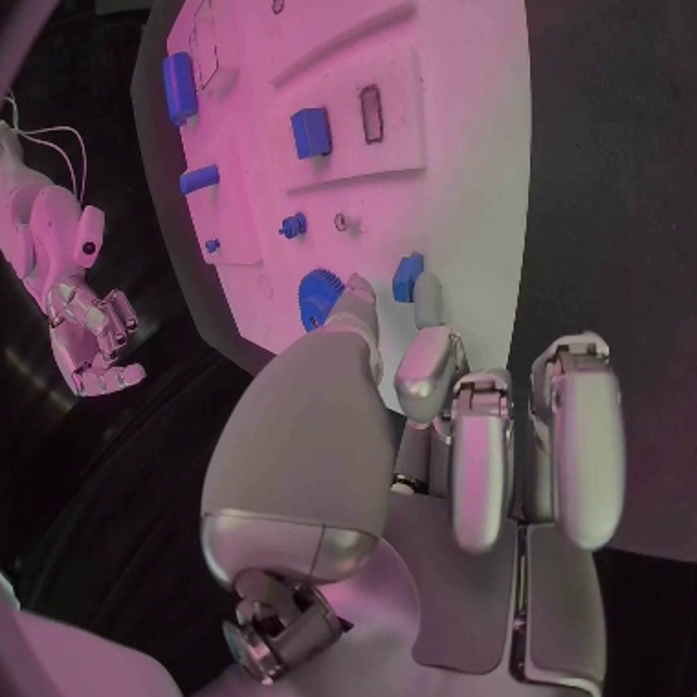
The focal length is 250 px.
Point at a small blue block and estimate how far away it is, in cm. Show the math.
Pixel: (312, 136)
Edges: (307, 108), (316, 157)
Apparent size = √((316 - 307)² + (157 - 108)²) = 50 px
Physical size ≈ 2.5 cm
Depth = focal length · physical size / apparent size = 250 · 2.5 / 50 = 12.5 cm
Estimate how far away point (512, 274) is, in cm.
12.5
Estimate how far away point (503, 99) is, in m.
0.085
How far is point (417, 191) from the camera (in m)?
0.130
